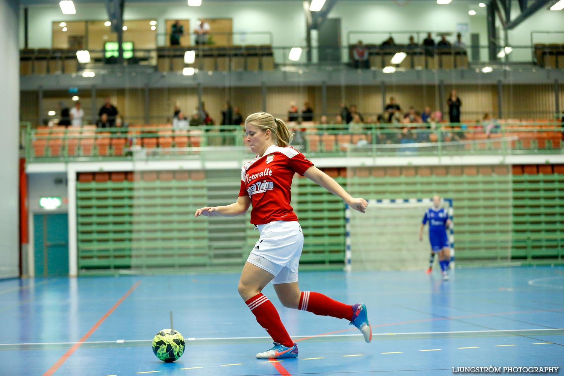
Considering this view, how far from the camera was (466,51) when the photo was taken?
25766 millimetres

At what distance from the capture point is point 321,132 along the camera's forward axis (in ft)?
65.6

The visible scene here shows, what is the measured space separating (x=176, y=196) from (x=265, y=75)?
8.28 m

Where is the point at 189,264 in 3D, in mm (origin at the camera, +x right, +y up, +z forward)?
(-3240, -2688, 19312)

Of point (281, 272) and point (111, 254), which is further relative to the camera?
point (111, 254)

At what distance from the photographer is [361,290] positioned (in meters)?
11.8

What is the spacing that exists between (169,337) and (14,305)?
6.90 m

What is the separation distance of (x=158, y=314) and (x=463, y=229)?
14.3m

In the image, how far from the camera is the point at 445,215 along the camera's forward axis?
49.0ft

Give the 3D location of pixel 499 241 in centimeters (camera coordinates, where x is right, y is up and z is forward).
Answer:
(779, -192, 1975)

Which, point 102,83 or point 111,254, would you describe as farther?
point 102,83

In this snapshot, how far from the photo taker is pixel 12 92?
19.4 metres

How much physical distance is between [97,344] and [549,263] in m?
19.0

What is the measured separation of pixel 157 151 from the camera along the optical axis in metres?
19.5

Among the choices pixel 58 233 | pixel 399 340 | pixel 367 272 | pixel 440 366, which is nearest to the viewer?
pixel 440 366

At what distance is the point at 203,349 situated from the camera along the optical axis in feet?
17.7

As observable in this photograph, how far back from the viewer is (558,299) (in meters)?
9.38

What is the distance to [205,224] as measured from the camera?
63.8ft

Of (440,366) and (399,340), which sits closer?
(440,366)

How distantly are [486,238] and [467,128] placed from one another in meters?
4.01

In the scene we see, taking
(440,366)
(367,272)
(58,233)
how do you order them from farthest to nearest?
(58,233), (367,272), (440,366)

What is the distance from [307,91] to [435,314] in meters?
21.2

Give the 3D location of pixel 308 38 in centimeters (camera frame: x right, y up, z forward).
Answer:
(134, 746, 2752)
